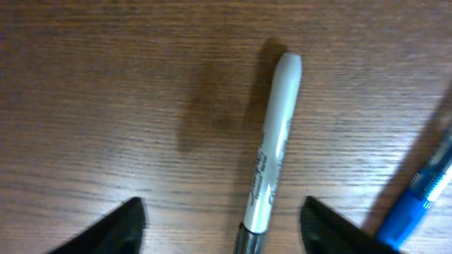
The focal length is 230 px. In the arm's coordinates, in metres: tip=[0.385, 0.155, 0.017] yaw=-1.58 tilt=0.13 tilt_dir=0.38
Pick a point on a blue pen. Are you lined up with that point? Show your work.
Blue pen: pixel (431, 180)
Going straight down, the gripper lands at: (227, 177)
Offset right in the image ≈ 0.097 m
Offset up in the image ≈ 0.007 m
Image right, in the arm's axes = (cos(yaw), sin(yaw)) = (cos(-1.58), sin(-1.58)) = (-0.009, -1.000)
Image up, in the arm's axes = (-sin(yaw), cos(yaw)) = (1.000, -0.009)
Move = offset right * image right + offset up * image up = 0.097 * (-0.009, -1.000) + 0.007 * (1.000, -0.009) = (0.006, -0.097) m
Goal = tip + move = (0.385, 0.155) + (0.006, -0.097) = (0.391, 0.058) m
Length of the move = sqrt(0.006^2 + (-0.097)^2) = 0.097 m
Lined up (within 0.02 m)? 0.097 >= 0.02, so no
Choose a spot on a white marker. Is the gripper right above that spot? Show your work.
White marker: pixel (287, 71)
Going straight down, the gripper lands at: (227, 177)
Offset right in the image ≈ 0.023 m
Offset up in the image ≈ 0.055 m
Image right, in the arm's axes = (cos(yaw), sin(yaw)) = (cos(-1.58), sin(-1.58)) = (-0.009, -1.000)
Image up, in the arm's axes = (-sin(yaw), cos(yaw)) = (1.000, -0.009)
Move = offset right * image right + offset up * image up = 0.023 * (-0.009, -1.000) + 0.055 * (1.000, -0.009) = (0.055, -0.023) m
Goal = tip + move = (0.385, 0.155) + (0.055, -0.023) = (0.440, 0.132) m
Length of the move = sqrt(0.055^2 + (-0.023)^2) = 0.060 m
Lined up (within 0.02 m)? 0.060 >= 0.02, so no
